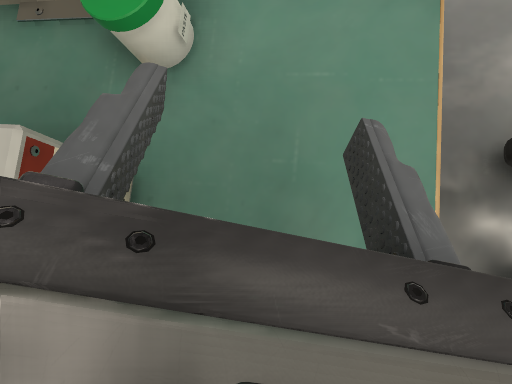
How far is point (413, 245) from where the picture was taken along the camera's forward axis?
97mm

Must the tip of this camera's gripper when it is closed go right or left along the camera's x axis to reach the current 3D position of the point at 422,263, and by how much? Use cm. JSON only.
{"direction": "right", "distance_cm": 3.1}

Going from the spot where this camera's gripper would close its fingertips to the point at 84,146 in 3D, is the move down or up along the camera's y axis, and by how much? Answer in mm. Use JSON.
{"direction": "down", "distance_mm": 21}

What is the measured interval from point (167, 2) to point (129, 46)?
0.04 metres

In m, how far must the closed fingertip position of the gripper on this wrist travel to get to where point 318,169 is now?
0.11

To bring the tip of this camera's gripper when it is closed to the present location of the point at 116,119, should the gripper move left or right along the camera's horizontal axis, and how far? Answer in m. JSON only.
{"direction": "left", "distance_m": 0.042}

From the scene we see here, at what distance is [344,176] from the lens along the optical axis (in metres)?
0.25

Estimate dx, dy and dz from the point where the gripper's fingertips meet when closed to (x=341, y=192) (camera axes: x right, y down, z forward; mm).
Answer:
(56, 32, 99)

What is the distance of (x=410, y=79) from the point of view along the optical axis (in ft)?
0.82

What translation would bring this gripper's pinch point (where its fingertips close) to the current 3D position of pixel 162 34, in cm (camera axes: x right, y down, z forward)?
(-6.8, -7.8, 10.4)

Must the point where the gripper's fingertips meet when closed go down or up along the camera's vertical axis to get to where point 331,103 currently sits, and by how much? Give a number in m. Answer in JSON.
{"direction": "up", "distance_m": 0.031}

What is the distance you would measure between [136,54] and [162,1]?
5.3 centimetres

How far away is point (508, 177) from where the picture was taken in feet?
3.14

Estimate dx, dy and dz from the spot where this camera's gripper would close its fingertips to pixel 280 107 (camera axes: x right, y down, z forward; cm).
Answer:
(1.6, -3.0, 11.7)

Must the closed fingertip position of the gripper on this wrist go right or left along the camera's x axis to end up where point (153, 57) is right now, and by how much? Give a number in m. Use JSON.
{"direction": "left", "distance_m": 0.080}

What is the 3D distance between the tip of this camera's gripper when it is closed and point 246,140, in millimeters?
119

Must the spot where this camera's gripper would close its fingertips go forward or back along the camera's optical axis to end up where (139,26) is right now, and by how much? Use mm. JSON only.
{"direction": "forward", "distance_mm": 85}

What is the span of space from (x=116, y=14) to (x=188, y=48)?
0.226 ft

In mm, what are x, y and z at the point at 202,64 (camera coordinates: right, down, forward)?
(-42, -101, 285)

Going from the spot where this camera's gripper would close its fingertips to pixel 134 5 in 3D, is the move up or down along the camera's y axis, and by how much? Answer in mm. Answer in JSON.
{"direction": "up", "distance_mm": 83}
